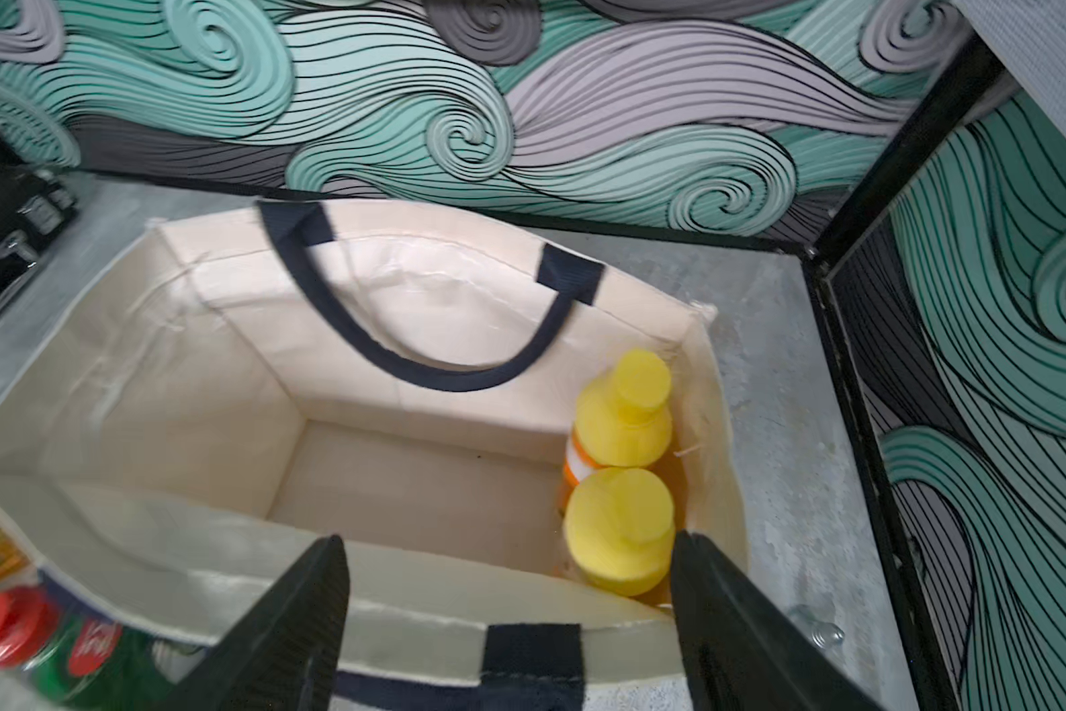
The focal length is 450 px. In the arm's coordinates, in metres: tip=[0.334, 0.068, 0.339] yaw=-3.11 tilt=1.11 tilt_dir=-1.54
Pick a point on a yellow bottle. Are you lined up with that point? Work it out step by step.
Yellow bottle: at (620, 530)
Going straight down, the gripper lands at: (499, 612)
Gap right in the image: about 0.050 m
Gap up in the image: about 0.027 m
Image right, in the arm's axes = (cos(yaw), sin(yaw)) = (cos(-3.11), sin(-3.11)) = (-1.000, -0.032)
Image up, in the arm's axes = (-sin(yaw), cos(yaw)) = (0.032, -1.000)
Move = gap right * image right + gap up * image up = 0.050 * (-1.000, -0.032) + 0.027 * (0.032, -1.000) = (-0.049, -0.029) m
New position = tip + move = (0.334, 0.068) + (-0.049, -0.029) = (0.285, 0.039) m
Distance to move = sqrt((-0.049)^2 + (-0.029)^2) = 0.057 m
Lined up (within 0.02 m)? 0.057 >= 0.02, so no
